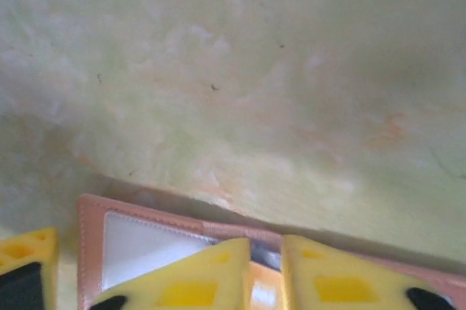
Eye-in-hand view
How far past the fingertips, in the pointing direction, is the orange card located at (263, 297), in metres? It's 0.025 metres.
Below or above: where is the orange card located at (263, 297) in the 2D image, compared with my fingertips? The orange card located at (263, 297) appears below the fingertips in the 2D image.
